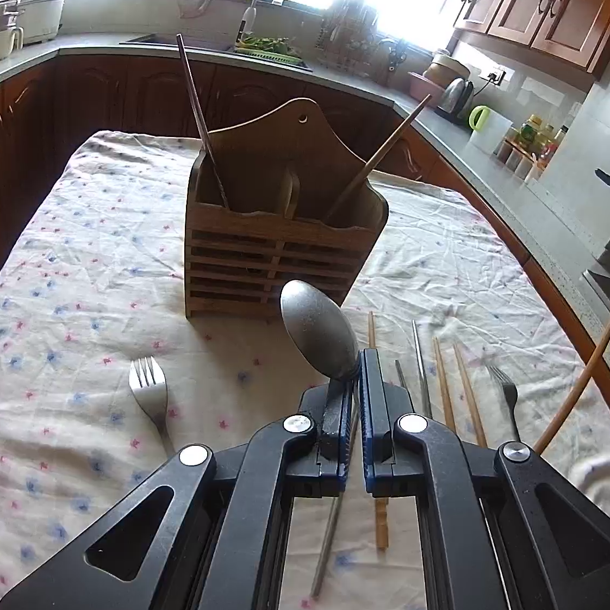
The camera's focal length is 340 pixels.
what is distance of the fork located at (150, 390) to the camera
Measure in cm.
19.7 cm
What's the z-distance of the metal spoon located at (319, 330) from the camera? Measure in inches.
3.7 in
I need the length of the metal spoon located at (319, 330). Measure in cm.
3.6 cm
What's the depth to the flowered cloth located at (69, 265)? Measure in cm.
24.4 cm
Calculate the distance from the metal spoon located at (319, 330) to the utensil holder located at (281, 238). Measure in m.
0.153 m
